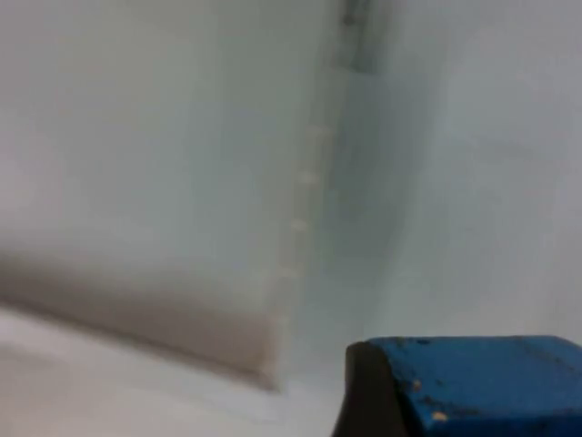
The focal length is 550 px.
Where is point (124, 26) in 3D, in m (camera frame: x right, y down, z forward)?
(-0.090, -0.113, 0.304)

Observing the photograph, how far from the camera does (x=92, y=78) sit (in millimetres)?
300

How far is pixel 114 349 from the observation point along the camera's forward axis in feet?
0.927

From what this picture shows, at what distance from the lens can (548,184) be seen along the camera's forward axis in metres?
0.303

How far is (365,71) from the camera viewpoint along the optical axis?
30.8 cm

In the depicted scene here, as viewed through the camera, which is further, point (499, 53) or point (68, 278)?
point (499, 53)

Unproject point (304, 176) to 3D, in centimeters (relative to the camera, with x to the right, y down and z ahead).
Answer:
(0.8, -3.1, 29.9)

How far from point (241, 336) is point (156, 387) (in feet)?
0.160

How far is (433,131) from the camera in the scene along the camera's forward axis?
0.305 m

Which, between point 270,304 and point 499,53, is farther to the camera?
point 499,53

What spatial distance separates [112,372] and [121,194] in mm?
92

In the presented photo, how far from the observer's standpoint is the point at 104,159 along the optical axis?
0.295 m

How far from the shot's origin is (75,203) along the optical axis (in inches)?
11.42

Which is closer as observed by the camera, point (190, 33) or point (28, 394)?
point (28, 394)

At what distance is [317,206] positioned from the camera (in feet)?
0.973

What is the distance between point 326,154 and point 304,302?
0.081 metres

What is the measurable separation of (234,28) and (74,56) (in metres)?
0.087

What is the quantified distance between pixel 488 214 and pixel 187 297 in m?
0.166

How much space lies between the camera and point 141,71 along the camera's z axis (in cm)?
30.3

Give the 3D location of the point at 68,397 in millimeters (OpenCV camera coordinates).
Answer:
(-110, 81, 279)

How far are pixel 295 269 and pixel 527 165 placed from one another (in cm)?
13.9
